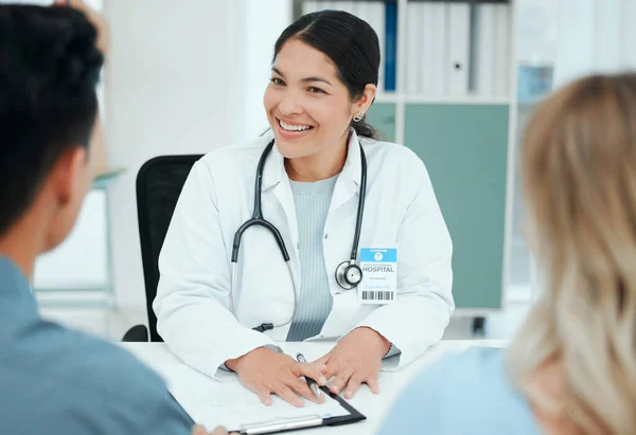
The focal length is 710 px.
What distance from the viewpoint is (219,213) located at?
1.60 meters

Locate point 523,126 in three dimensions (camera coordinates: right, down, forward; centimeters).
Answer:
(19, -8, 64)

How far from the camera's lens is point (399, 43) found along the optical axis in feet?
9.76

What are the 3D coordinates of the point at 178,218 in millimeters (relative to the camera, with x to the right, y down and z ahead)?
(-307, 2, 1565)

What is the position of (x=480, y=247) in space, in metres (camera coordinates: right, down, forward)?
(0.71, 0.13, 3.10)

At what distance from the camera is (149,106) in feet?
11.0

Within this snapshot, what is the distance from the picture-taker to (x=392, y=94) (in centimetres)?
303

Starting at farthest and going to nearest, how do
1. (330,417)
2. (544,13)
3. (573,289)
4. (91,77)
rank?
1. (544,13)
2. (330,417)
3. (91,77)
4. (573,289)

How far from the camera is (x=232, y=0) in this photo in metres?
3.31

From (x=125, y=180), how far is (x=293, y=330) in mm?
2020

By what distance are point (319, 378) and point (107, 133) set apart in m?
2.46

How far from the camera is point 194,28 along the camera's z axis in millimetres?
3303

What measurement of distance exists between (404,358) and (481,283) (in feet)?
5.96

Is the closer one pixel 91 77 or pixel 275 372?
pixel 91 77

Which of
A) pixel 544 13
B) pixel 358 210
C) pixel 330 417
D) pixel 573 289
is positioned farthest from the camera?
pixel 544 13

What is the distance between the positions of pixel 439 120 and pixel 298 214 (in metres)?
1.54

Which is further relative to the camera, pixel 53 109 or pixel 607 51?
pixel 607 51

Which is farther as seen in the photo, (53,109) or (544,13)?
(544,13)

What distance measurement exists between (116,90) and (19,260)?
2801mm

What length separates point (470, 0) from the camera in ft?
9.97

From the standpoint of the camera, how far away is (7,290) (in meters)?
0.64

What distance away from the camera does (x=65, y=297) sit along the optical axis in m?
3.61

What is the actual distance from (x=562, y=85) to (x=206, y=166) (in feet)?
3.62
